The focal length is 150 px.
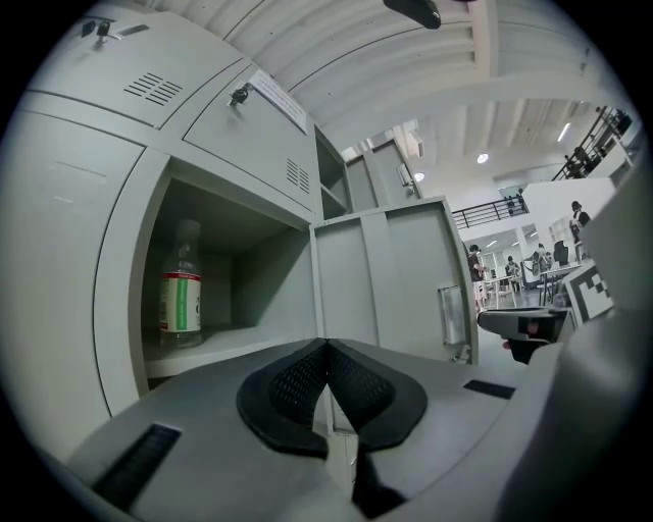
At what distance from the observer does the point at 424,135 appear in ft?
10.68

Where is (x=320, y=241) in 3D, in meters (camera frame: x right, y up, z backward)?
(-0.011, 0.039, -0.298)

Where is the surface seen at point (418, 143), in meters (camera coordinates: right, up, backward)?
(2.605, 3.332, -3.325)

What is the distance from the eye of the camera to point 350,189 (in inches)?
24.17

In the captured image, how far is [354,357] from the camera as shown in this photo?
0.08 metres

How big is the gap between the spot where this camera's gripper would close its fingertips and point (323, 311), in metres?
0.17

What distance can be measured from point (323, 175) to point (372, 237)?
1.941 feet

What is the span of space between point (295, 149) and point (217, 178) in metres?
0.23

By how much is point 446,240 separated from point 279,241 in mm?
352

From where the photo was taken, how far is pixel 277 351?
0.274 feet

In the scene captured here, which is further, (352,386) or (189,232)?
(189,232)

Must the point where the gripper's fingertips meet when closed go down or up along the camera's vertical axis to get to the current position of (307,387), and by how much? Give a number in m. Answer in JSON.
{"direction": "down", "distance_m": 0.024}

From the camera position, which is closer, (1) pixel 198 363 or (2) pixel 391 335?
(1) pixel 198 363

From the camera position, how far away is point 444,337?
19.1 cm

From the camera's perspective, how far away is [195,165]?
0.13 m

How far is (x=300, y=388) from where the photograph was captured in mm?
72

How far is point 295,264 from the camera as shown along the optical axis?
1.086ft

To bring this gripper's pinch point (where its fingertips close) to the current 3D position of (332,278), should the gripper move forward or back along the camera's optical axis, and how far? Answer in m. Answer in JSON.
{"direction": "forward", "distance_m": 0.166}

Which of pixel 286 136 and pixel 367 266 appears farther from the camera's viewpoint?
pixel 286 136

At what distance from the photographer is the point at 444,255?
0.700ft

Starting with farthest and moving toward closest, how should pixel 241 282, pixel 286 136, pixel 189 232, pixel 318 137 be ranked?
pixel 318 137
pixel 241 282
pixel 286 136
pixel 189 232

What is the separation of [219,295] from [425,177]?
6753mm

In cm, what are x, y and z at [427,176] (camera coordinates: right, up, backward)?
(375.7, 315.1, -473.6)

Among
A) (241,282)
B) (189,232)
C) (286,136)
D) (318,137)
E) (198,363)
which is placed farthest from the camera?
(318,137)

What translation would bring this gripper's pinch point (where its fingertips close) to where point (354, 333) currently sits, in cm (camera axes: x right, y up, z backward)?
(3.9, -6.9, -13.1)

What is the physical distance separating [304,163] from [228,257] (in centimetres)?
41.3

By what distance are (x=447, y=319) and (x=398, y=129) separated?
5.25 metres
